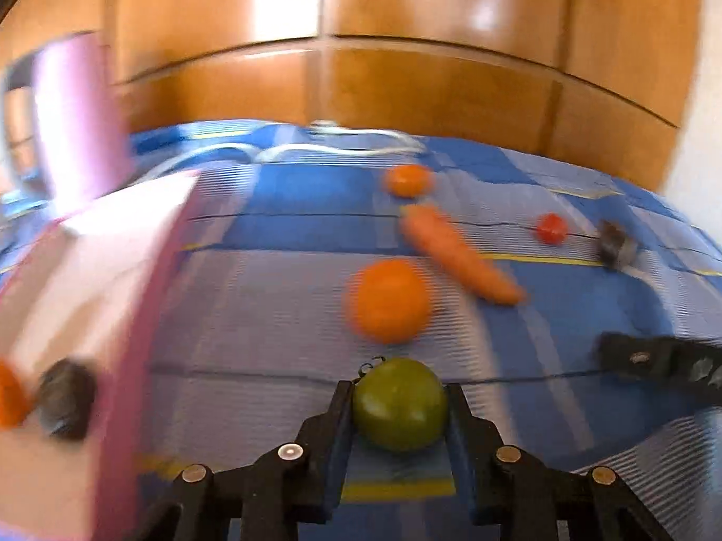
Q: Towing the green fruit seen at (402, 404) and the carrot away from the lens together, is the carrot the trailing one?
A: No.
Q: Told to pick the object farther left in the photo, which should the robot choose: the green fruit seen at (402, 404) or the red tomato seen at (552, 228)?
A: The green fruit.
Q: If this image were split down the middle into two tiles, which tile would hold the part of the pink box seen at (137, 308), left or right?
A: Left.
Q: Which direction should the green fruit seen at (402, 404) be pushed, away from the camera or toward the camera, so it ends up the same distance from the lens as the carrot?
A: Away from the camera.
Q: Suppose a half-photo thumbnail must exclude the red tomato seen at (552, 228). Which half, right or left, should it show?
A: Left.
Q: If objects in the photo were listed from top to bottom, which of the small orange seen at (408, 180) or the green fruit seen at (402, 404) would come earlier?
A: The small orange.
